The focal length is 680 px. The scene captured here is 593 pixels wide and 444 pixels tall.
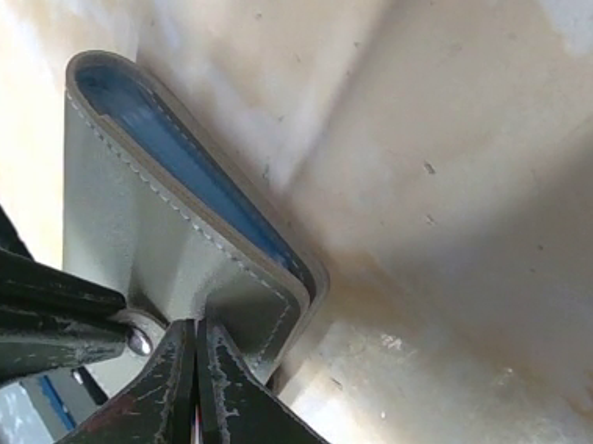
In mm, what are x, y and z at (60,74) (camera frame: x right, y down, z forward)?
(-69, -43, 191)

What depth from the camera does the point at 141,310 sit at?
6.37 inches

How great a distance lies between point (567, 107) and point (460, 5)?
0.018 meters

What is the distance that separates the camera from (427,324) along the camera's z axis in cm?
11.6

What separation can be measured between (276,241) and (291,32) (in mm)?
40

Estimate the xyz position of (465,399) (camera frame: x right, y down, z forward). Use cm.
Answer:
(2.8, 3.0, 11.7)

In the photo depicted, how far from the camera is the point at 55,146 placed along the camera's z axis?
0.713 ft

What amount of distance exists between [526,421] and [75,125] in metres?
0.107

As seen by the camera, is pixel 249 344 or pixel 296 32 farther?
pixel 249 344

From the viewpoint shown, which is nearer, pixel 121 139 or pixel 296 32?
pixel 296 32

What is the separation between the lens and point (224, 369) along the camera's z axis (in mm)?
109

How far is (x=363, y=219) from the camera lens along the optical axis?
118 millimetres

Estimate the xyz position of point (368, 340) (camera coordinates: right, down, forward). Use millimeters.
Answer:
(13, 23, 131)

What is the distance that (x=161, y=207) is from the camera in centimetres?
13.6

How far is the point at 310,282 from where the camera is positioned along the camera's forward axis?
0.426ft

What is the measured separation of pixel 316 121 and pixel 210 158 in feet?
0.107

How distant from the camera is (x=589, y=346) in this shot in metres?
0.094

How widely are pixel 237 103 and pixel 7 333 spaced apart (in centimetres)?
6.4

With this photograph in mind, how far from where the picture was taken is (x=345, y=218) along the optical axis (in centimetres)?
12.2

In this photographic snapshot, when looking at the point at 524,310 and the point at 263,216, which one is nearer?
the point at 524,310

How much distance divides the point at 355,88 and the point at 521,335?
4.4 cm
